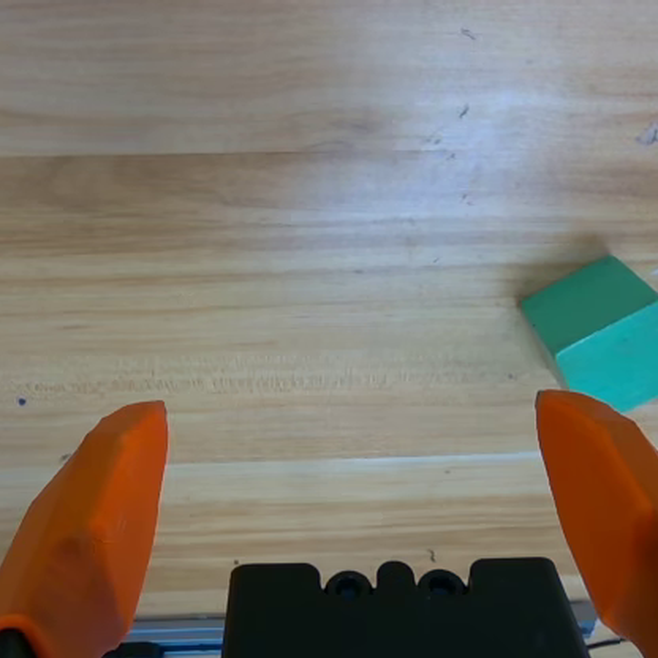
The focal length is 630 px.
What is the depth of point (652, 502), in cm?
9.4
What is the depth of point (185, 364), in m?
0.260
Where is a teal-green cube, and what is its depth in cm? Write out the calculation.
Location: (603, 323)
Opposite edges: (575, 272), (643, 402)
Span in pixels = √((643 - 575)² + (402 - 272)²) = 147 px
Actual span ≈ 5.5 cm
Depth = focal length · actual span / span in pixels = 630 · 5.5 / 147 = 23.6 cm
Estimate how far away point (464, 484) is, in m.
0.305
